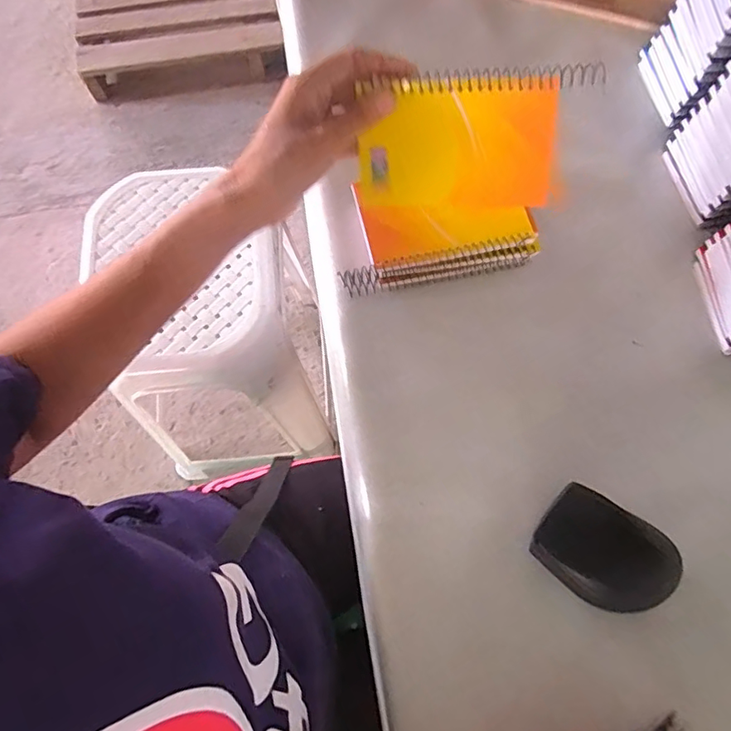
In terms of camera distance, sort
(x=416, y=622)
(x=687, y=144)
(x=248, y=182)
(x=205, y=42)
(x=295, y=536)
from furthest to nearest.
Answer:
(x=205, y=42) > (x=295, y=536) > (x=687, y=144) > (x=416, y=622) > (x=248, y=182)

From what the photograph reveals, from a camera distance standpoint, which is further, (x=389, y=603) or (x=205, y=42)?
(x=205, y=42)

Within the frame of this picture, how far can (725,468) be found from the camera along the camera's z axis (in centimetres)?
38.9

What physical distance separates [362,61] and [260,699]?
0.39 metres

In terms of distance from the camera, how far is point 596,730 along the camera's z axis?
12.85 inches

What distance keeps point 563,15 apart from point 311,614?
0.61 m

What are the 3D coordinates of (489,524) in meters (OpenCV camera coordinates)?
(0.088, 0.113, 0.376)

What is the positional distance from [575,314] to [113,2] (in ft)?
5.19

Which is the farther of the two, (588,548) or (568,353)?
(568,353)

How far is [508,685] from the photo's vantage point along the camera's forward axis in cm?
34.0

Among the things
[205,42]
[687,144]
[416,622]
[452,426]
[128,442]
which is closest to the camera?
[416,622]

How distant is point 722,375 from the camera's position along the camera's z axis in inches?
16.19

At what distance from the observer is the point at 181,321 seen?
691 mm

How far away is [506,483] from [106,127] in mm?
1507

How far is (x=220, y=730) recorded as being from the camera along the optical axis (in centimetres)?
24.6

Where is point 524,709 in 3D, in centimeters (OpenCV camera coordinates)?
(10.1, 21.8, 33.4)

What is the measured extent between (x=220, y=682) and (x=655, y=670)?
28.1 cm

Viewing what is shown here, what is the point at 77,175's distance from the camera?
1.38 metres

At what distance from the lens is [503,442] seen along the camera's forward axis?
0.39 meters

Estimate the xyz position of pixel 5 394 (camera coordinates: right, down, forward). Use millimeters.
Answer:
(-208, 17, 304)

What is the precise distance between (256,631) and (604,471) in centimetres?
26.5

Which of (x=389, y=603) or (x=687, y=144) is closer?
(x=389, y=603)

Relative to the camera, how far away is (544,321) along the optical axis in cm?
43.3
